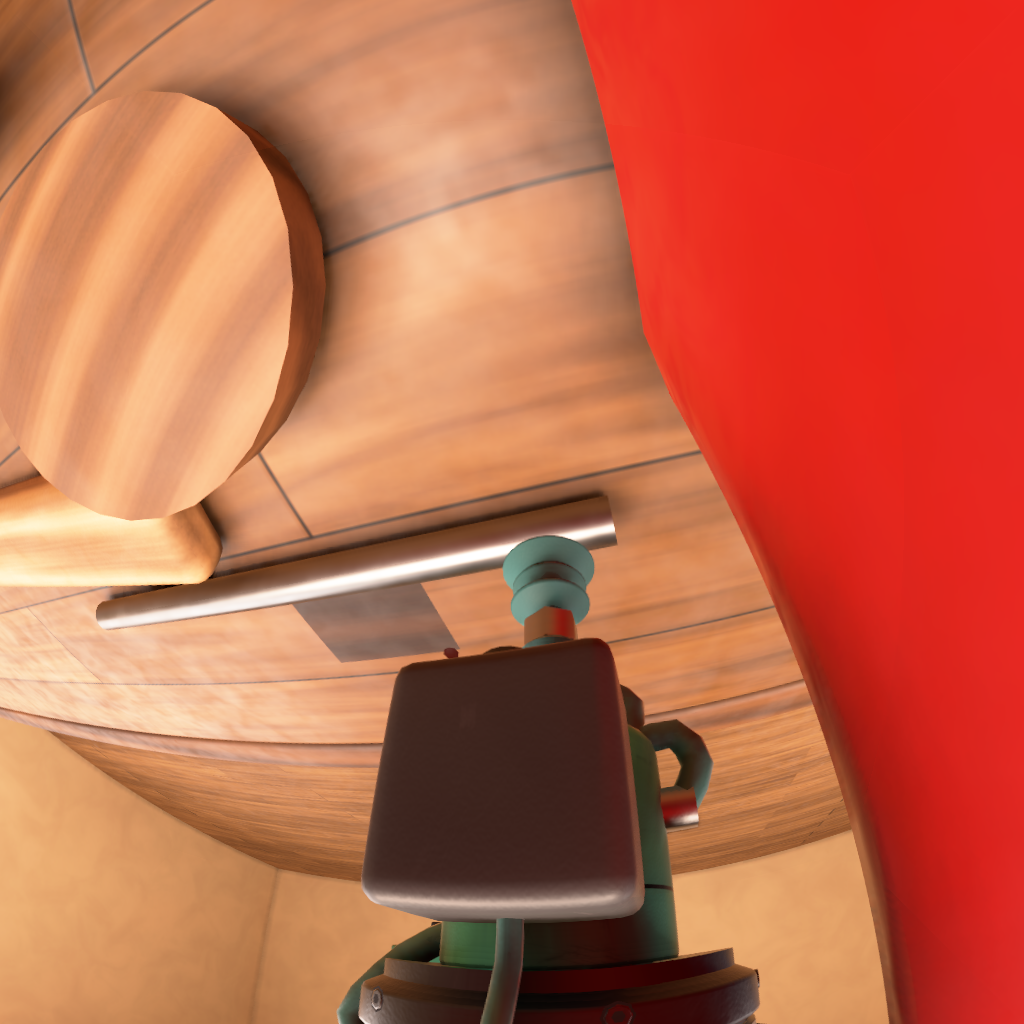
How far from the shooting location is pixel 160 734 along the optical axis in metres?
0.53

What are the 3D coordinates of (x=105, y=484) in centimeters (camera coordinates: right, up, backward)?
(-17.7, 1.2, -16.7)

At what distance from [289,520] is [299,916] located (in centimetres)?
500.6

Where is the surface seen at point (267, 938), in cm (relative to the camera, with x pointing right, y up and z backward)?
(-224.8, -392.1, -300.2)

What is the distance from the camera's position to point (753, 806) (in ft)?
6.06

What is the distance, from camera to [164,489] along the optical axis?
170mm

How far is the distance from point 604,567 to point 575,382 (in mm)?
117

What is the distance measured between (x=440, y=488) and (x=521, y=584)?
0.14 meters

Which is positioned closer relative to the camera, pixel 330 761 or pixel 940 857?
pixel 940 857

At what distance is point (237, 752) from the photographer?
1.685 feet

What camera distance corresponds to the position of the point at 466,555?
9.84 inches

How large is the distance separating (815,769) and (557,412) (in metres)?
2.15

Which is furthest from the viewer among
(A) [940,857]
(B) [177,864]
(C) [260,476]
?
(B) [177,864]

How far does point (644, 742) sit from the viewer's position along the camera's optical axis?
0.08 metres

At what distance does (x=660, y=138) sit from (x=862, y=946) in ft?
14.28

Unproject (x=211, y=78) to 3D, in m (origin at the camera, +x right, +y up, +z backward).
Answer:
(-0.125, 0.180, -0.124)

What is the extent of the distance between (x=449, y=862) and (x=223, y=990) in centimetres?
514.2

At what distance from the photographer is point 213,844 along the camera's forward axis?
302.3 cm

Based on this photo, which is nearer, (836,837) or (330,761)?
(330,761)

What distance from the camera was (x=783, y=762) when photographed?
4.947 feet

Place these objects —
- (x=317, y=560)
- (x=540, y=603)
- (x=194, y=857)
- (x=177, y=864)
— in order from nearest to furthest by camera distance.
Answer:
(x=540, y=603) < (x=317, y=560) < (x=177, y=864) < (x=194, y=857)

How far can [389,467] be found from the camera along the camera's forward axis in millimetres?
247
